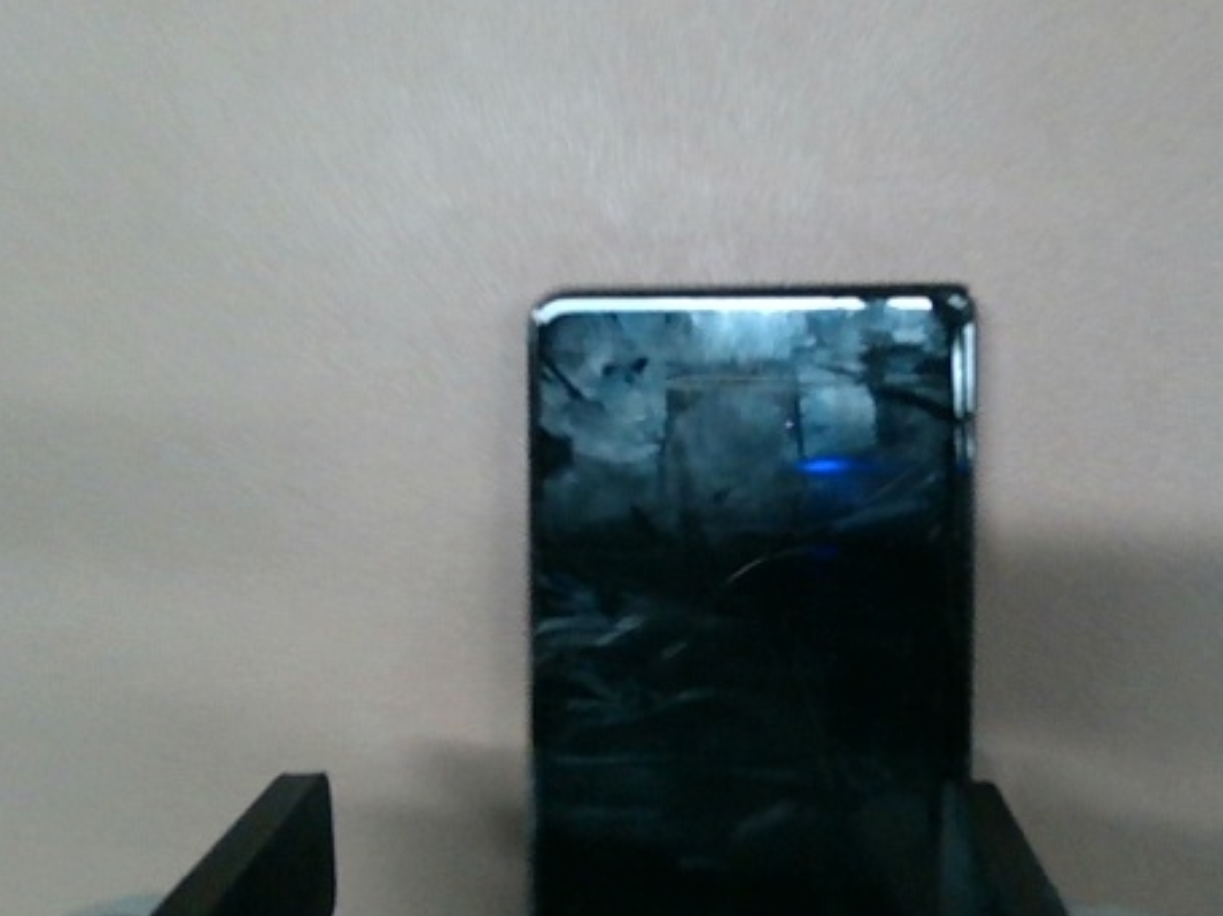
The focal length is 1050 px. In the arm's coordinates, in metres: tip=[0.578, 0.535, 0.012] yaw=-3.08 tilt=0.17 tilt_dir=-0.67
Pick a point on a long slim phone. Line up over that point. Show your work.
Long slim phone: at (750, 669)
Going straight down, the gripper lands at: (655, 789)
Offset right in the image ~ 0.016 m
Offset up in the image ~ 0.020 m
Image right, in the arm's axes = (cos(yaw), sin(yaw)) = (cos(-3.08), sin(-3.08)) = (-0.998, -0.062)
Image up, in the arm's axes = (-sin(yaw), cos(yaw)) = (0.062, -0.998)
Move = offset right * image right + offset up * image up = 0.016 * (-0.998, -0.062) + 0.020 * (0.062, -0.998) = (-0.015, -0.021) m
New position = tip + move = (0.578, 0.535) + (-0.015, -0.021) = (0.563, 0.514) m
Distance to move = sqrt((-0.015)**2 + (-0.021)**2) = 0.026 m
Lined up already (within 0.02 m)? 0.026 >= 0.02, so no
